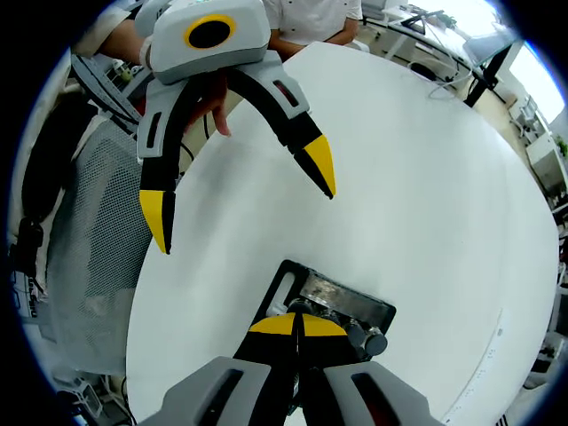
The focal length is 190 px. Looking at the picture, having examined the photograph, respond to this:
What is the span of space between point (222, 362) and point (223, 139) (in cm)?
26.9

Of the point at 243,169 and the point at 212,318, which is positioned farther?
the point at 243,169

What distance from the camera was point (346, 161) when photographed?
0.219 m

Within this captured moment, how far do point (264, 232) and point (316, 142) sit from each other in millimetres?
115

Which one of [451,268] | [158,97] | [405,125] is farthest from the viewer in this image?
[405,125]

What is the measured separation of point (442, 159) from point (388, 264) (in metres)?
0.197

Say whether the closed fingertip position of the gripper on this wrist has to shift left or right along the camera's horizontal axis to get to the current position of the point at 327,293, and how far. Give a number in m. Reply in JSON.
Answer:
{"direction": "right", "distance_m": 0.025}

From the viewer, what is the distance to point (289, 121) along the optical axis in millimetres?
119

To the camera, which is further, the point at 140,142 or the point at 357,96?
the point at 357,96

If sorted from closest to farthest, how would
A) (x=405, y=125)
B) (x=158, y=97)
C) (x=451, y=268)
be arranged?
(x=158, y=97)
(x=451, y=268)
(x=405, y=125)

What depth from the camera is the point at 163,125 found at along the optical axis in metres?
0.082

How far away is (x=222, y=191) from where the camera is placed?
0.222 meters

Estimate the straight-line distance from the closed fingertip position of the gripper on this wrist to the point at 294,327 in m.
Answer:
0.036

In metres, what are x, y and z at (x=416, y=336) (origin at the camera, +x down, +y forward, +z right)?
(0.138, 0.163, 0.152)

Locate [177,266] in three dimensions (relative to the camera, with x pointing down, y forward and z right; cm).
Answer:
(5.4, 20.4, -14.6)

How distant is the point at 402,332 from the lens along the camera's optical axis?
0.548ft

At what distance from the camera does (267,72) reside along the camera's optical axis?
0.331 ft

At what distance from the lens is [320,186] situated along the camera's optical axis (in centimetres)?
14.5

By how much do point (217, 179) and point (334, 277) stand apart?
185mm

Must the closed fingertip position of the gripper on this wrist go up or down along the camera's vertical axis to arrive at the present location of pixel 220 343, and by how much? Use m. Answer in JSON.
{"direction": "down", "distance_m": 0.078}

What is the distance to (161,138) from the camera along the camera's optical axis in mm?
84

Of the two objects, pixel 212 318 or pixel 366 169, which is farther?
pixel 366 169

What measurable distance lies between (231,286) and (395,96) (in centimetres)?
40.4

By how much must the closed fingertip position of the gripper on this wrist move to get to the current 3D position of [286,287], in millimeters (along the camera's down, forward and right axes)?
(3, 62, -11)

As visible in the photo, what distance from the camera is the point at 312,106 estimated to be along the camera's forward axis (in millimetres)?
246

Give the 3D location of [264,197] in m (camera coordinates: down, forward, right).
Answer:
(-0.032, 0.215, -0.032)

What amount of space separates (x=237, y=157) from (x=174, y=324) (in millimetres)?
240
